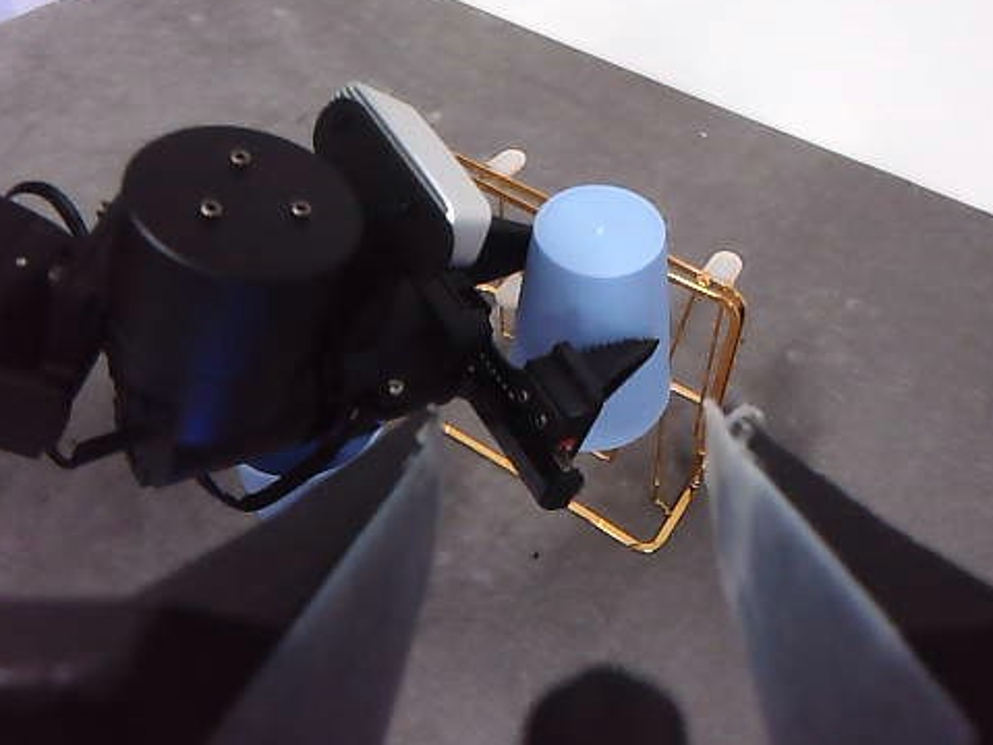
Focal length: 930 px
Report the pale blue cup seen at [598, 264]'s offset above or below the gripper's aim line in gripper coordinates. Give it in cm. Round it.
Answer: down: 5
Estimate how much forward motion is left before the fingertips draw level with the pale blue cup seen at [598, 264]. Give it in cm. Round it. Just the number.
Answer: 19
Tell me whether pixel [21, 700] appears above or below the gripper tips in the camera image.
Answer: Below
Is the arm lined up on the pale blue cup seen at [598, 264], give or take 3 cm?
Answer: No
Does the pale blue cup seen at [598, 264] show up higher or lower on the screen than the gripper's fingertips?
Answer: Higher
